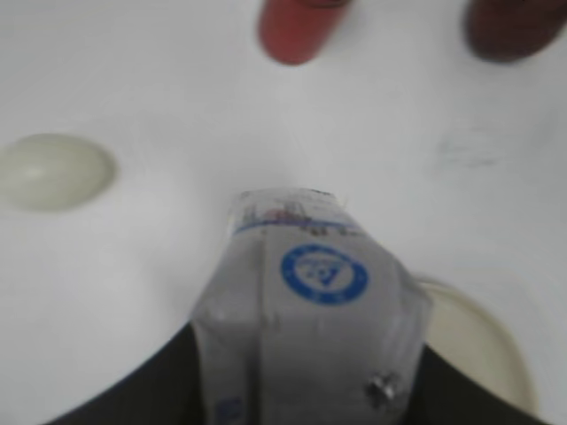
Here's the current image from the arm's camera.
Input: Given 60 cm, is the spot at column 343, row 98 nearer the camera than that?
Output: Yes.
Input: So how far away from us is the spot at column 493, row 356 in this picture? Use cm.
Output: 35.4 cm.
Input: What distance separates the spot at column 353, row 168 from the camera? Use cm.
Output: 34.7 cm.
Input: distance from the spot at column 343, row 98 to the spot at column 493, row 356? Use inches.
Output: 9.5 in.
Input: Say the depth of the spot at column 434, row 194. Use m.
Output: 0.358 m.
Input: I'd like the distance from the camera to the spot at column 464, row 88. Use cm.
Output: 37.3 cm.
